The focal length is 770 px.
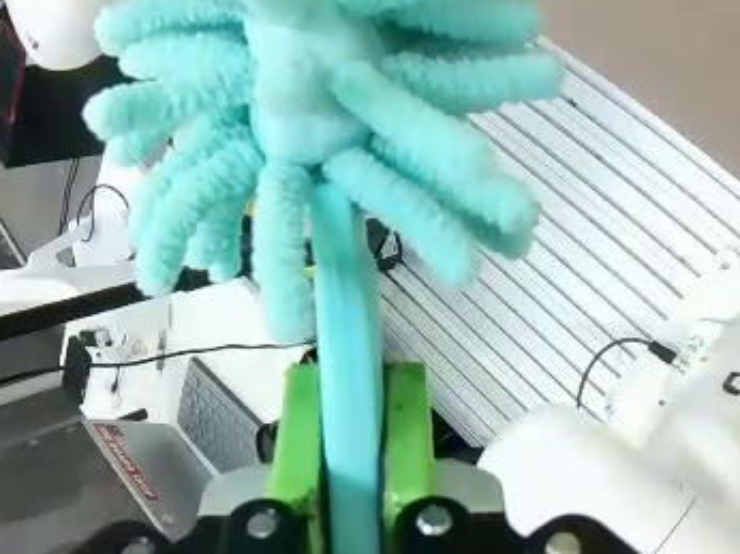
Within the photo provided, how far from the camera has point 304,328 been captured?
0.11 meters

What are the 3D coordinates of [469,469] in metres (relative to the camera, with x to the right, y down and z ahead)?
(0.016, 0.030, 0.119)

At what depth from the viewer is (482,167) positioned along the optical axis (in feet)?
0.33

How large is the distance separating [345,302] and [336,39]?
0.123 feet

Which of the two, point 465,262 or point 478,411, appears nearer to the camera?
point 465,262

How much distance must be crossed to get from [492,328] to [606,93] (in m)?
0.34

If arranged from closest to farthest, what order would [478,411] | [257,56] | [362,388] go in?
[257,56], [362,388], [478,411]

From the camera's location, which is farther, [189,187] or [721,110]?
[721,110]

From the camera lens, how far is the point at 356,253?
0.11 m

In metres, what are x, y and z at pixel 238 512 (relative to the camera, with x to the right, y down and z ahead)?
(-0.018, 0.033, 0.104)

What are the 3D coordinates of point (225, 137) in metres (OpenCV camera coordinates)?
(-0.021, -0.020, 0.107)

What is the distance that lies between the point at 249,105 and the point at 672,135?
0.54 metres

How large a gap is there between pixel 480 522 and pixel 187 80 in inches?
2.95

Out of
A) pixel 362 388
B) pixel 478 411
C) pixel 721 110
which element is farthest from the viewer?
pixel 478 411

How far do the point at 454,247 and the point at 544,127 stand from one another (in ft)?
1.86

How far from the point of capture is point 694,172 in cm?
56.9

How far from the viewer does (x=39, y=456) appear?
311.6cm

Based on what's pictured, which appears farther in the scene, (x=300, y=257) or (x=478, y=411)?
(x=478, y=411)

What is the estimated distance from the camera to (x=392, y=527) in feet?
0.36

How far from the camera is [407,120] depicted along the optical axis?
9.6 centimetres

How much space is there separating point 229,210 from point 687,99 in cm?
54.2

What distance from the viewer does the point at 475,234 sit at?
0.11 meters

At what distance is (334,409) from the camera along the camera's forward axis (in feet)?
0.38
